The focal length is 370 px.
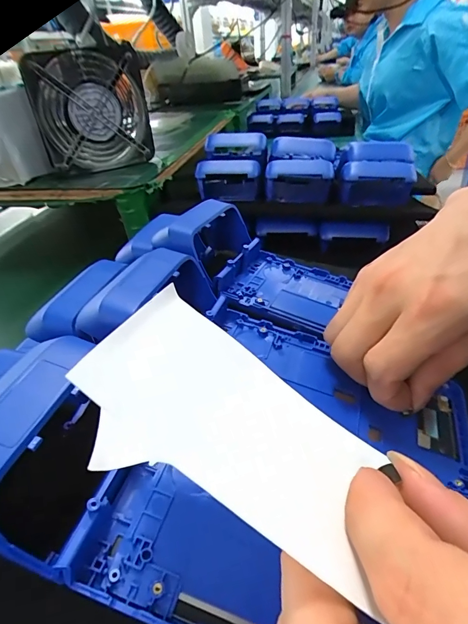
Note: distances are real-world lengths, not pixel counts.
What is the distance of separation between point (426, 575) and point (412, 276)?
150 millimetres

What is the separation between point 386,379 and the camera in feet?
0.628

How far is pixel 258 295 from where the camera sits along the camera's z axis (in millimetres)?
292

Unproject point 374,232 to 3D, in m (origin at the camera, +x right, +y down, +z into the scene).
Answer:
(0.169, -0.096, 0.451)

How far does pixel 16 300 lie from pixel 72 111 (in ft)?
0.902

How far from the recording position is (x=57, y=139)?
1.730 ft

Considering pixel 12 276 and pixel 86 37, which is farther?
pixel 86 37

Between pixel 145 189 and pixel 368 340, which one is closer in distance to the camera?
pixel 368 340

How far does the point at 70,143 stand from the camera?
0.525 m

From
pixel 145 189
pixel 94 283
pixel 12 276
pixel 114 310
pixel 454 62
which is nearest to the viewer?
pixel 114 310

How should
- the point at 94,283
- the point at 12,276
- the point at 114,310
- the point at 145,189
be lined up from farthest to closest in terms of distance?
the point at 12,276 → the point at 145,189 → the point at 94,283 → the point at 114,310

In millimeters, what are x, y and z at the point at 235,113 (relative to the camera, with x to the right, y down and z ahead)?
(3, -518, 976)

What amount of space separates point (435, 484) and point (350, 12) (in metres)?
2.815

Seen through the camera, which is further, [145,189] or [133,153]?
[133,153]

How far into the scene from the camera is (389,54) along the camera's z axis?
1041 mm

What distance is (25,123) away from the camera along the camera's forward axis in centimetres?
50.3

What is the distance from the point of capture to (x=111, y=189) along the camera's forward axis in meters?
0.486

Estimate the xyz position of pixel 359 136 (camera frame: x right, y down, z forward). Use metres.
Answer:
(0.390, -0.548, 1.170)

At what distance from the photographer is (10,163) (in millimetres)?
520

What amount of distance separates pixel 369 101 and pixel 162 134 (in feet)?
2.385

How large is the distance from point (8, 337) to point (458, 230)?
0.585 meters

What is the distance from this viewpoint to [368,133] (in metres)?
1.158

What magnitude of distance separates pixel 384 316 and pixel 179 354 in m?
0.116
